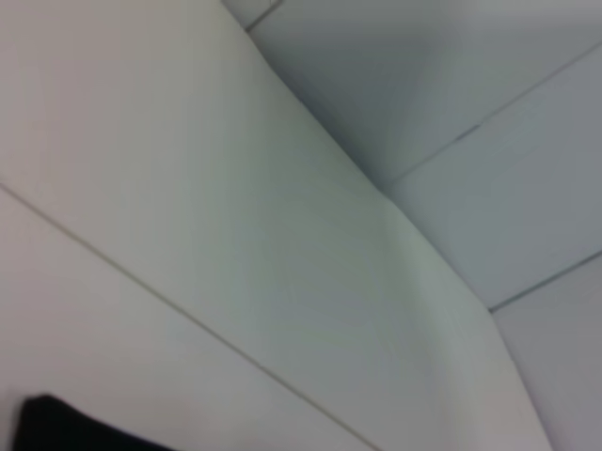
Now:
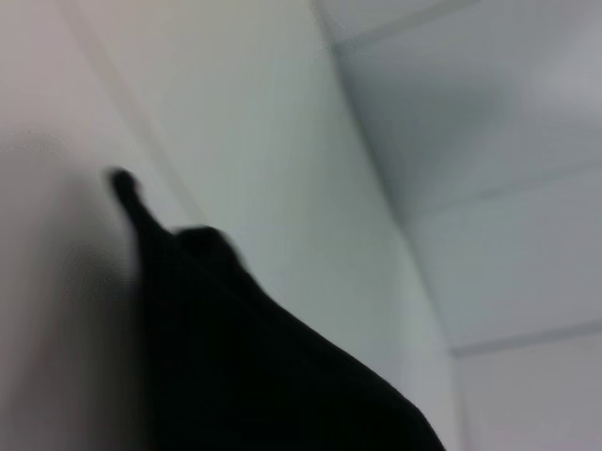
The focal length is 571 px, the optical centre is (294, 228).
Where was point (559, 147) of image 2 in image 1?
[506, 61]
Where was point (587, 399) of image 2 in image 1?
out of view
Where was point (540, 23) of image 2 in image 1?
out of view
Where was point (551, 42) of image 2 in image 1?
out of view
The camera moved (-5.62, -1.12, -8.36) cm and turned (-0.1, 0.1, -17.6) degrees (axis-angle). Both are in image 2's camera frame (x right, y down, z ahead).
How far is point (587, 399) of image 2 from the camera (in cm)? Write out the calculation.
In image 1: out of view, so can't triangulate
Estimated depth ≈ 106.9 cm
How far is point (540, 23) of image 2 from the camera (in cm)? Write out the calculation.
In image 1: out of view, so can't triangulate
Estimated depth ≈ 80.9 cm
